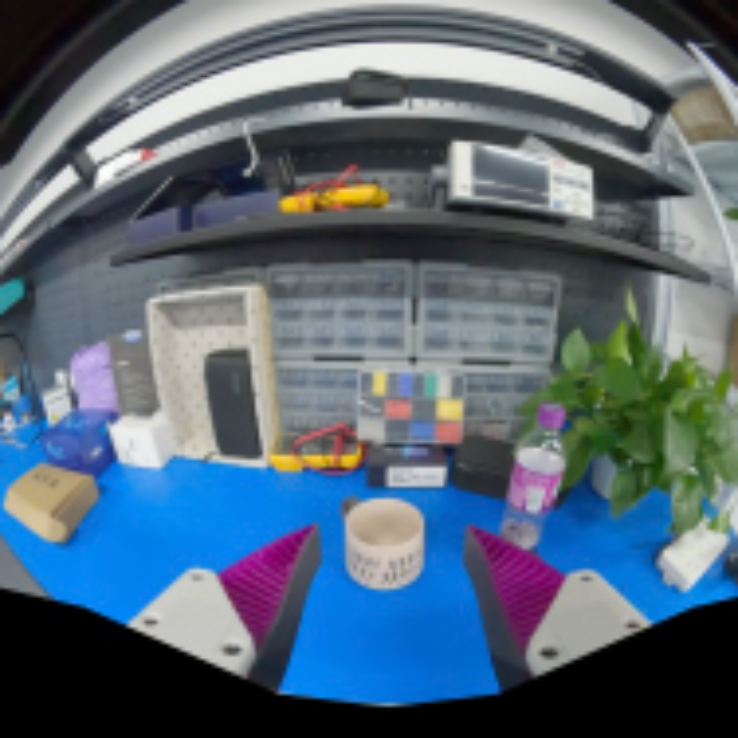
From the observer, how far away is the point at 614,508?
1.117 feet

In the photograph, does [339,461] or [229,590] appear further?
[339,461]

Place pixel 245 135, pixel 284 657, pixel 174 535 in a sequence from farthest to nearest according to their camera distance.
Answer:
pixel 245 135 → pixel 174 535 → pixel 284 657

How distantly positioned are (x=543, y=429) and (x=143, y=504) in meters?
0.66

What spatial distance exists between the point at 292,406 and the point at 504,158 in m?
0.59

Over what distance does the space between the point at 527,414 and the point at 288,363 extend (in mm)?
463

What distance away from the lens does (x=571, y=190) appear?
1.191 feet

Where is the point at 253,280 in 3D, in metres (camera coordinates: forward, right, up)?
(0.624, -0.224, 0.173)

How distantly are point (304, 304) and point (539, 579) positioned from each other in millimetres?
605

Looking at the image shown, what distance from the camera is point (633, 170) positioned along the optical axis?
47.2 cm

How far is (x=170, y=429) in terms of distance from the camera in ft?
2.12

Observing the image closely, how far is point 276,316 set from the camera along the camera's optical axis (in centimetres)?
64.7

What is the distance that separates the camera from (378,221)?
17.46 inches

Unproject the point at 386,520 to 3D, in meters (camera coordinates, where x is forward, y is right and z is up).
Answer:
(0.422, 0.022, -0.198)

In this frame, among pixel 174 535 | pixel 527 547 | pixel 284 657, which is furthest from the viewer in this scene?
pixel 174 535

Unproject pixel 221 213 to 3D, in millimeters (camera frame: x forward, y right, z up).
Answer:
(559, -280, 297)

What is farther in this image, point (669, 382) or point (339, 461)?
point (339, 461)

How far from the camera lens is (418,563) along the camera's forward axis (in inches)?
14.35

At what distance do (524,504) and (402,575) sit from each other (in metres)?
0.16

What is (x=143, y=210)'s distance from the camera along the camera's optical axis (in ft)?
1.74

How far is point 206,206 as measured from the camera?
56.1cm

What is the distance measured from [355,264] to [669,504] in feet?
2.52
